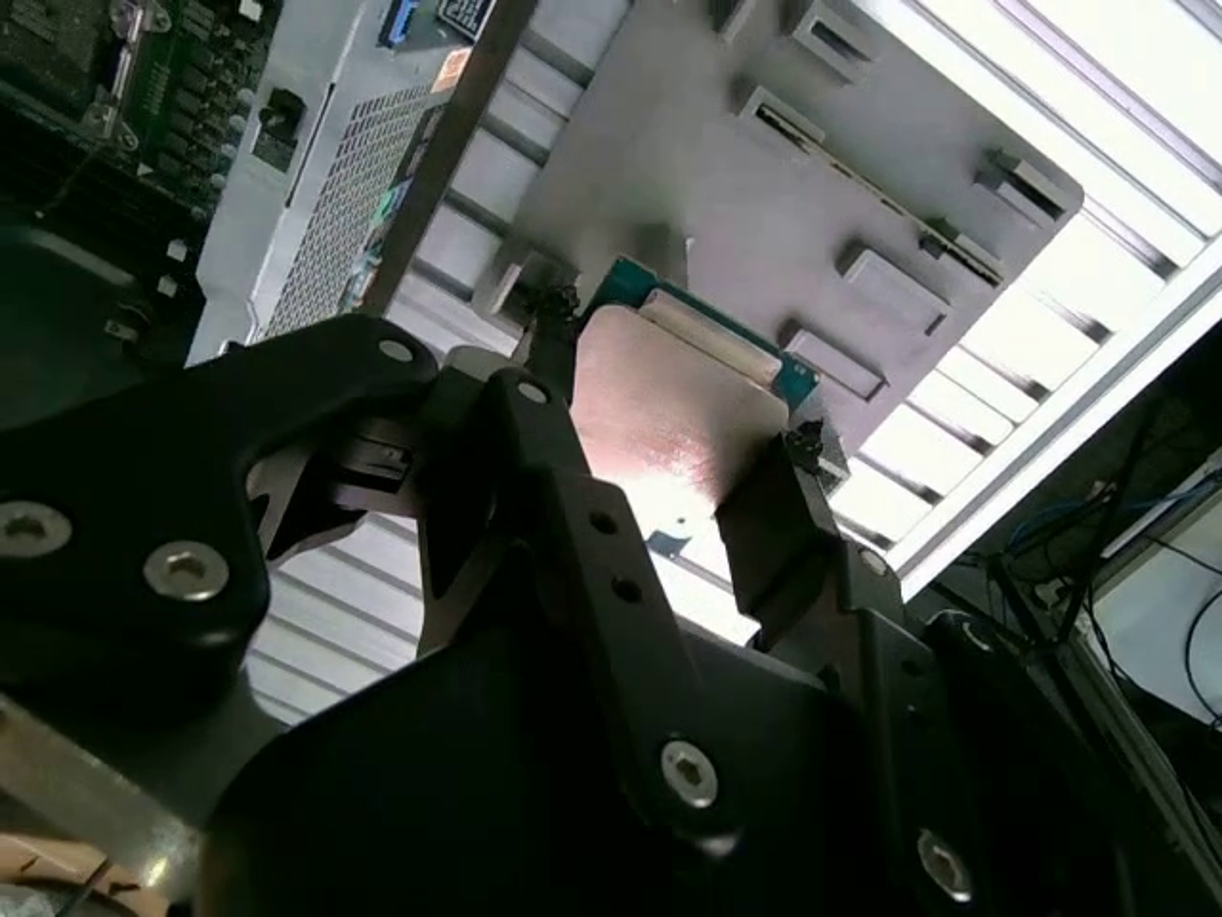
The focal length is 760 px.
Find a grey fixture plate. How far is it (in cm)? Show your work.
Position in the image: (659, 148)
Endpoints: (596, 76), (984, 309)
Apparent size = √((984 − 596)² + (309 − 76)²) = 453 px
True size ≈ 21.5 cm
Depth = focal length × true size ÷ apparent size = 760 × 21.5 ÷ 453 = 36.1 cm
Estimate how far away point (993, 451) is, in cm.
41.8
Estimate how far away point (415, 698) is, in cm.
6.6
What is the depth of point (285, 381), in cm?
9.0
